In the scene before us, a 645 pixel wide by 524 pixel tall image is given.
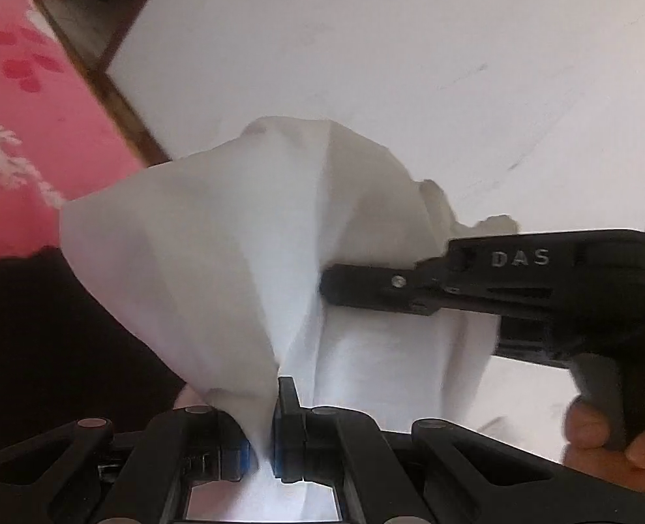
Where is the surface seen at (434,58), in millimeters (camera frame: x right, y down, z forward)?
(255, -442, 993)

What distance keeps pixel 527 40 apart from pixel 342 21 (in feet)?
1.435

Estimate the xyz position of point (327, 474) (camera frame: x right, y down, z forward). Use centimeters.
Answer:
(0.2, 4.7, 10.1)

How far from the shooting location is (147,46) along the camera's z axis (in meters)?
1.362

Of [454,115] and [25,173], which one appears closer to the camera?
[25,173]

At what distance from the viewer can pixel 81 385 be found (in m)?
0.258

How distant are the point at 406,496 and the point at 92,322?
266 millimetres

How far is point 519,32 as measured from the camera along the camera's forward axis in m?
0.900

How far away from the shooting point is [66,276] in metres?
0.286

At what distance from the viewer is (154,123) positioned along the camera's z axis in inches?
54.69

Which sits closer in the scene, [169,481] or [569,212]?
[169,481]

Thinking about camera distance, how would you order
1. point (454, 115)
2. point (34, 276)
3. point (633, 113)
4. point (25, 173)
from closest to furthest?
point (34, 276), point (25, 173), point (633, 113), point (454, 115)

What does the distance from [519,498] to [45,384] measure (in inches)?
10.31

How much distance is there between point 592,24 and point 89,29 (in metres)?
1.827

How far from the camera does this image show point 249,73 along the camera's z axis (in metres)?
1.206

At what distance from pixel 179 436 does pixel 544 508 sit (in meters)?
0.068

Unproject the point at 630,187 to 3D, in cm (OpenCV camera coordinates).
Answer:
(63.0, -15.2, 84.4)

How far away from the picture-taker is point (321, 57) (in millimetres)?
1111

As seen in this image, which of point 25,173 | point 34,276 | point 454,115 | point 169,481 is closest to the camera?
point 169,481

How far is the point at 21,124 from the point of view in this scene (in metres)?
0.396

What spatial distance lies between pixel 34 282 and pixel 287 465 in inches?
9.49

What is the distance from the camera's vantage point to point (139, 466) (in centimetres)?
7.5

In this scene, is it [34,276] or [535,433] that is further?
[535,433]
